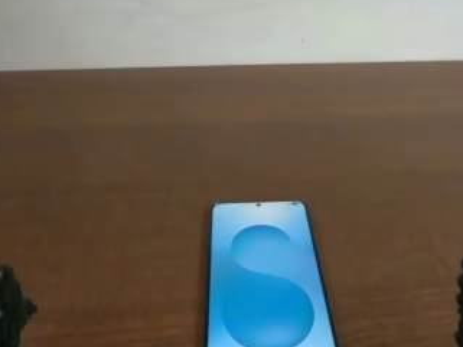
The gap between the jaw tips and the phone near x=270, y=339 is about 19.7 cm.
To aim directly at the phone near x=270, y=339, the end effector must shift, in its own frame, down.
